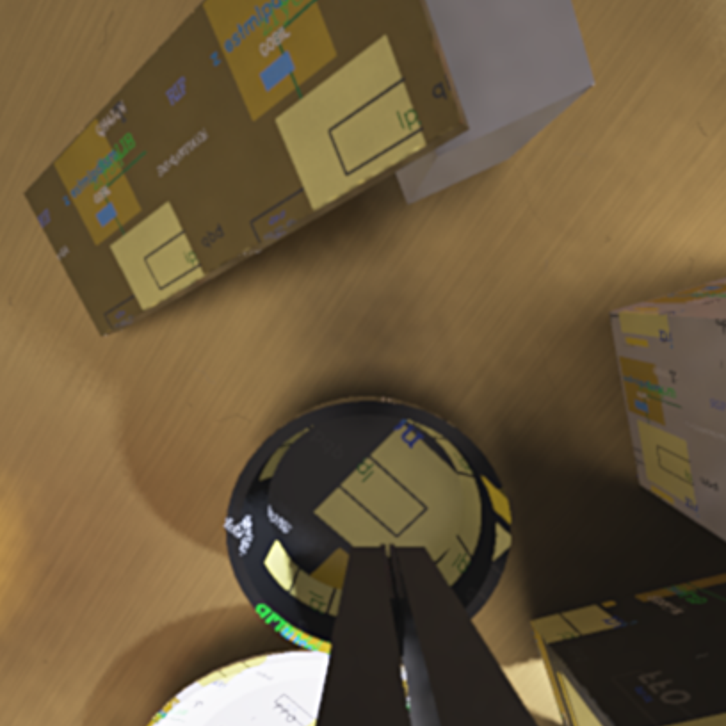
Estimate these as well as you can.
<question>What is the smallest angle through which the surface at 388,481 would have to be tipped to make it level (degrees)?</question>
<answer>0°</answer>
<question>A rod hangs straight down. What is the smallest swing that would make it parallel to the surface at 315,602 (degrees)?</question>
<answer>16°</answer>
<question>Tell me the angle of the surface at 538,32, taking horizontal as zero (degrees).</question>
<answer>0°</answer>
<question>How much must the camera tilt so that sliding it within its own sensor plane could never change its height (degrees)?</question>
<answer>9°</answer>
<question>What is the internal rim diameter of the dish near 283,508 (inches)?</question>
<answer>3.6 inches</answer>
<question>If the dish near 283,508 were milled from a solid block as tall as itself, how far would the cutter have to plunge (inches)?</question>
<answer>1.0 inches</answer>
